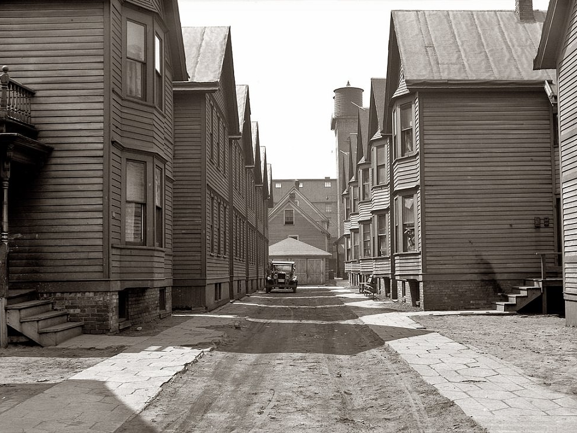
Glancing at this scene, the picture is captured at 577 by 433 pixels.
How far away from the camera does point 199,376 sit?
8622 mm

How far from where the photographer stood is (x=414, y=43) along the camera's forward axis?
2204 cm

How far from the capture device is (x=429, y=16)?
2364 cm

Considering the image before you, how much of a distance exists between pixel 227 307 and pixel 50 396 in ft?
49.1

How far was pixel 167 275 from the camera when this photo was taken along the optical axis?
17148 millimetres

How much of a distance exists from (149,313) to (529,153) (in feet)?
44.0

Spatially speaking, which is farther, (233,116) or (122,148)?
(233,116)

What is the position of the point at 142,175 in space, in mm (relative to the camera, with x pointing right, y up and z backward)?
(-3476, 974, -14374)

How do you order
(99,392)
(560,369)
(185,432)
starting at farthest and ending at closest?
(560,369)
(99,392)
(185,432)

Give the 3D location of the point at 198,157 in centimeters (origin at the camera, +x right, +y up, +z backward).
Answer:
(-301, 197, -2015)

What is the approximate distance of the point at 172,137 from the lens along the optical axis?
58.8 feet

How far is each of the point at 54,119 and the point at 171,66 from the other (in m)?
5.85

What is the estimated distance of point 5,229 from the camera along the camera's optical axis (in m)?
11.3

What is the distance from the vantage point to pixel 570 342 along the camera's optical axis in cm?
1202

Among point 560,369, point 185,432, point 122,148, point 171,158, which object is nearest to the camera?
point 185,432

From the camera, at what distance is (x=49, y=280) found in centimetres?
1256

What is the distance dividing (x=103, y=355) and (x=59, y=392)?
2.94 metres

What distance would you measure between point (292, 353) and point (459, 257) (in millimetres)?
10481

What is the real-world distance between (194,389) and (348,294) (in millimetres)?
28898

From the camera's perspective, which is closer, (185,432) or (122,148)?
(185,432)

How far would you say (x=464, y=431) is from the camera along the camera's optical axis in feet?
18.7

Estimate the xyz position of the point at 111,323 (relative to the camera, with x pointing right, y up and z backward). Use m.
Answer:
(-3.73, -2.26, -12.73)

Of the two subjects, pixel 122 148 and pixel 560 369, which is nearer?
pixel 560 369
